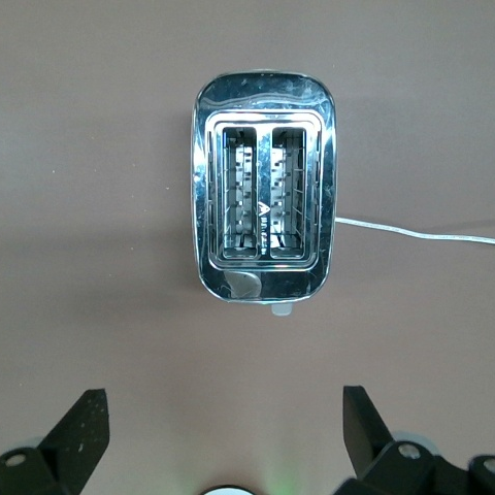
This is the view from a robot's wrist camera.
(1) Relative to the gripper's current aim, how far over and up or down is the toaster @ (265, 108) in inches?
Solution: 1.1 to the right, then 6.8 up
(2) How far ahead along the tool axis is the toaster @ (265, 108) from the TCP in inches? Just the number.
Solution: 10.4
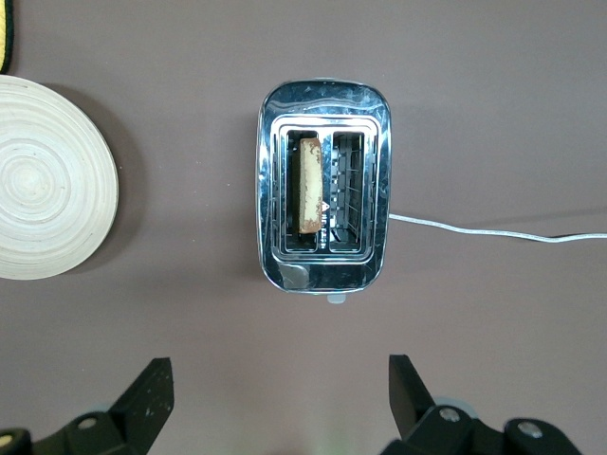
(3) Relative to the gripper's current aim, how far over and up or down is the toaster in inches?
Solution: 1.2 to the right, then 3.1 up
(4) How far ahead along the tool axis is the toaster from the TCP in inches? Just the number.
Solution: 9.2
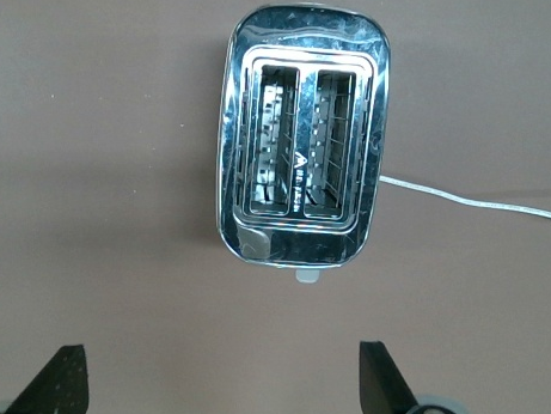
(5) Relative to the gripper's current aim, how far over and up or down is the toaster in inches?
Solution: 2.4 to the right, then 2.9 up
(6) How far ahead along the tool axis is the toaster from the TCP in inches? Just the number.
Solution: 11.0
